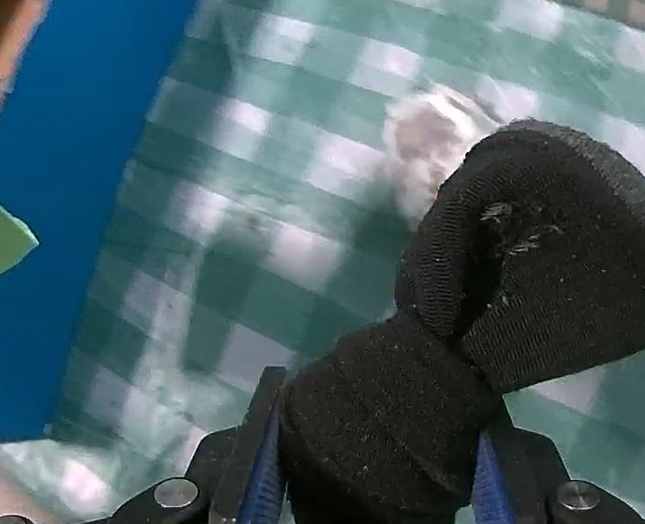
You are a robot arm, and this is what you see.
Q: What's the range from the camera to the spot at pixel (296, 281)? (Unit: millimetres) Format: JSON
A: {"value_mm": 290}
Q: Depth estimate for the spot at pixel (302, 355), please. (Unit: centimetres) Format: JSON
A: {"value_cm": 28.2}
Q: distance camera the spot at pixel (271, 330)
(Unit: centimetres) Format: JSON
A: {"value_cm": 28.9}
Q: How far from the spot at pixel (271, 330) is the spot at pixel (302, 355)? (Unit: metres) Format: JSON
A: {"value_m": 0.021}
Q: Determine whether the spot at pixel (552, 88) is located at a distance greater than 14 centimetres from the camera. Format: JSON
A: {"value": true}
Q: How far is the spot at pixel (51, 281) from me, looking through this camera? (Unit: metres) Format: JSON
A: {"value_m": 0.293}
